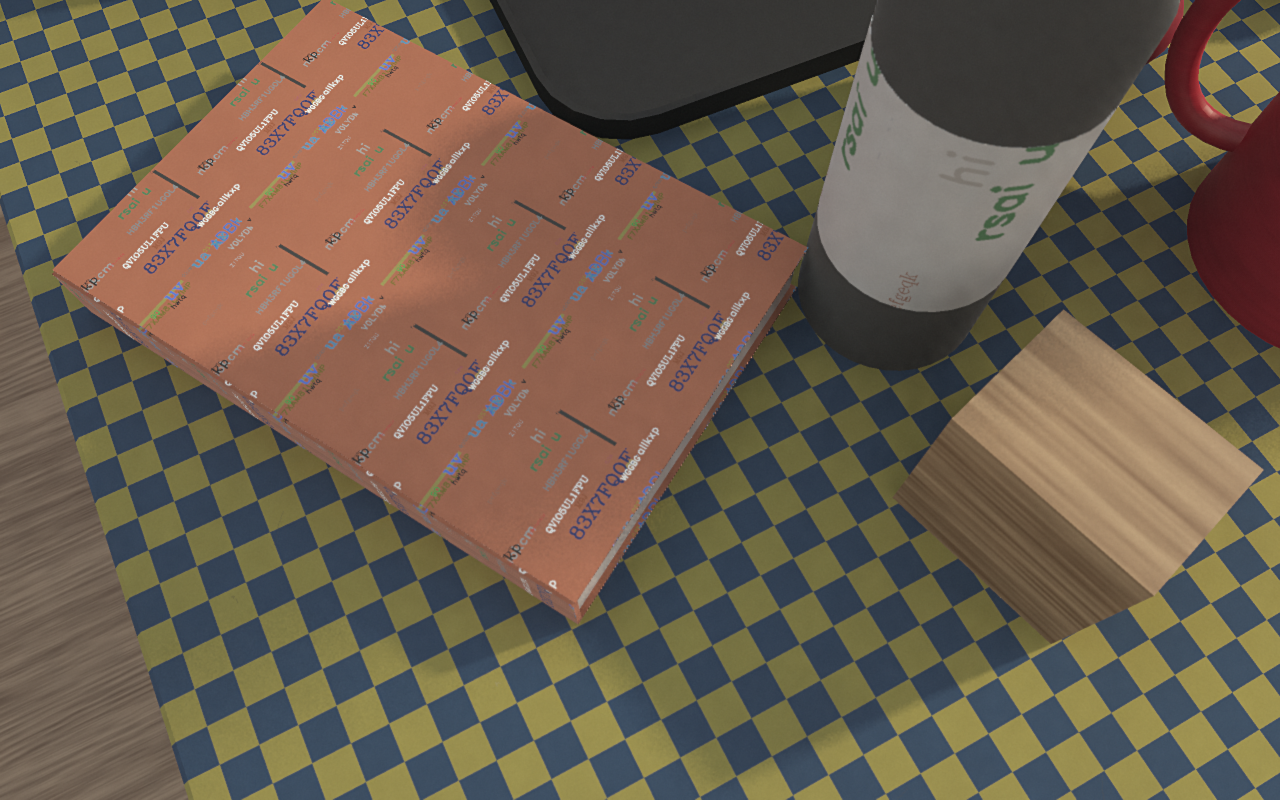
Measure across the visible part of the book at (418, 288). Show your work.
Physical span ≈ 13.5 cm
Edge pixels: (313, 453), (535, 106)
Apparent span = sqrt((535 - 313)^2 + (453 - 106)^2) = 412 px
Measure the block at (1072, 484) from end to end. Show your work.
Physical span ≈ 6.1 cm
Edge pixels: (973, 397), (1174, 572)
Apparent span = sqrt((1174 - 973)^2 + (572 - 397)^2) = 267 px
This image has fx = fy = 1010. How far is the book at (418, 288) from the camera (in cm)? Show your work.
Distance from the camera = focal length * physical span / apparent span = 1010 * 13.5 / 412 = 33.1 cm
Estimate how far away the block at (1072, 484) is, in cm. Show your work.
Distance from the camera = focal length * physical span / apparent span = 1010 * 6.1 / 267 = 23.1 cm
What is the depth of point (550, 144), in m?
0.331
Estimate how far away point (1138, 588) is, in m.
0.237
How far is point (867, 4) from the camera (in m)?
0.385
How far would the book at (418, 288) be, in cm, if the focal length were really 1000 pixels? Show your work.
Distance from the camera = focal length * physical span / apparent span = 1000 * 13.5 / 412 = 32.8 cm
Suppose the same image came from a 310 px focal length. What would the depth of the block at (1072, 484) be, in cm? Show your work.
Distance from the camera = focal length * physical span / apparent span = 310 * 6.1 / 267 = 7.1 cm
